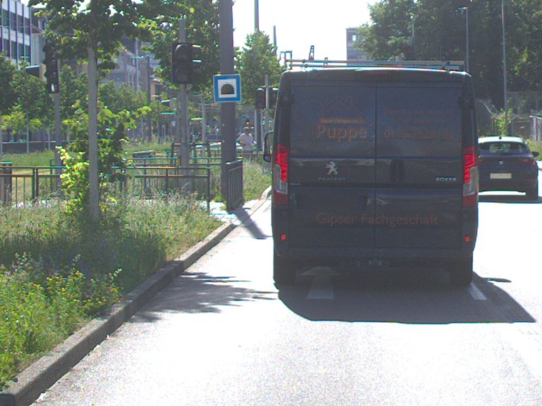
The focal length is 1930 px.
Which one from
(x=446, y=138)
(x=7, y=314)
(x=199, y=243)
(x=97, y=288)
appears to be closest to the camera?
(x=7, y=314)

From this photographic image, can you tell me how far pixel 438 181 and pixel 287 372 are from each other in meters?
6.21

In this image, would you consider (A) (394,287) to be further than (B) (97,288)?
Yes

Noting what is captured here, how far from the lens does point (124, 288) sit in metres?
15.3

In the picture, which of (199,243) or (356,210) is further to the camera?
(199,243)

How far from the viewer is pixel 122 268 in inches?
690

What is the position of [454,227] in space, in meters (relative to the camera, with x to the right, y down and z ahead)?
(1.73, 0.23, 18.16)

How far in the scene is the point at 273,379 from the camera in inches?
470

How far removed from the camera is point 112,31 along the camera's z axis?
25881 millimetres

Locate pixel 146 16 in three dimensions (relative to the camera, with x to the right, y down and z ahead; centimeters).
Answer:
(-163, -244, 2534)

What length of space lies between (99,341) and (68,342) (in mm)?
434

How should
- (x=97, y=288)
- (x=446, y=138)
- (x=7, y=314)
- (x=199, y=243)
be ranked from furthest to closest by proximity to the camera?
(x=199, y=243) > (x=446, y=138) > (x=97, y=288) > (x=7, y=314)

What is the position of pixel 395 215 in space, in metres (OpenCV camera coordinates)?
(1.17, 0.12, 18.16)

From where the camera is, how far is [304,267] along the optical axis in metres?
18.8

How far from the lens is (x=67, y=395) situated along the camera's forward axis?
1124 cm

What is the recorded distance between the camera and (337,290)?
18.8 m

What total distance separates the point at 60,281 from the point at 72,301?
2.09ft

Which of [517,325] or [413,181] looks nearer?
[517,325]

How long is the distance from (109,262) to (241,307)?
136 cm

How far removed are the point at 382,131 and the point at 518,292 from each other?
216 cm

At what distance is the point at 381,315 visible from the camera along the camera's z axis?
53.4ft

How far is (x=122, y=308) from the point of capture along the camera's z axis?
49.1ft

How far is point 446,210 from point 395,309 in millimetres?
1636
